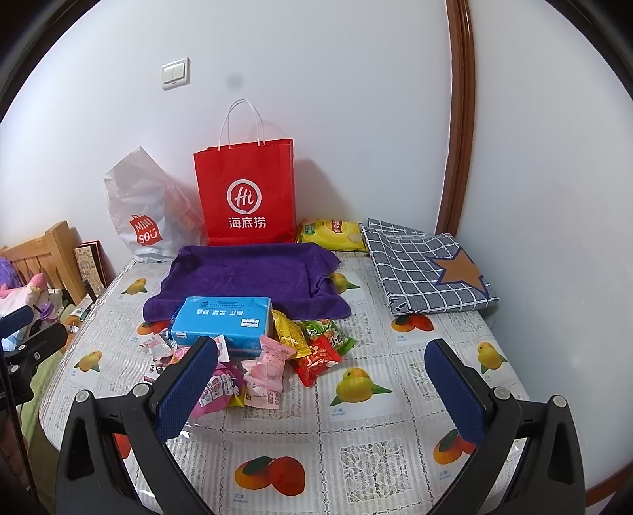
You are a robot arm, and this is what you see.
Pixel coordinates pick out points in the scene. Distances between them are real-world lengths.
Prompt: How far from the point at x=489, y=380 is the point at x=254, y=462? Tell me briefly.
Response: Around 359 millimeters.

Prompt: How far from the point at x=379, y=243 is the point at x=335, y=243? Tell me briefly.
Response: Around 110 millimeters.

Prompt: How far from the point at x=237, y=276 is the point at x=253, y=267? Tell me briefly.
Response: Around 47 millimeters.

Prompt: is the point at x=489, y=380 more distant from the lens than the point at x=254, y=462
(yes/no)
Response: Yes.

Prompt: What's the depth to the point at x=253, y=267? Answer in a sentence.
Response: That's 545 millimeters.

